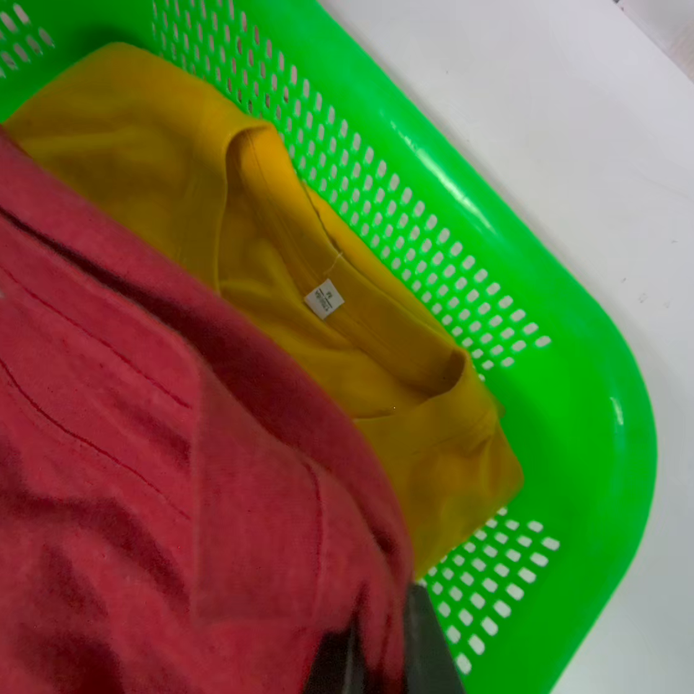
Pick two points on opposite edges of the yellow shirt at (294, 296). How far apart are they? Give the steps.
Physical span ≈ 28.2 cm
Opposite edges: (78, 62), (495, 513)
Span in the image = sqrt((495 - 78)^2 + (513 - 62)^2) = 614 px
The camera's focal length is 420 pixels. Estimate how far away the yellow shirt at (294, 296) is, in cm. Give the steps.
Depth = focal length * physical span / span in the image = 420 * 28.2 / 614 = 19.3 cm
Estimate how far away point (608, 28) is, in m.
0.32
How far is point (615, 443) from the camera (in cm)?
15.8
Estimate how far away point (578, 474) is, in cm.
16.8
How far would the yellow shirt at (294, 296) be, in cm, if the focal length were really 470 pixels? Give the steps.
Depth = focal length * physical span / span in the image = 470 * 28.2 / 614 = 21.6 cm
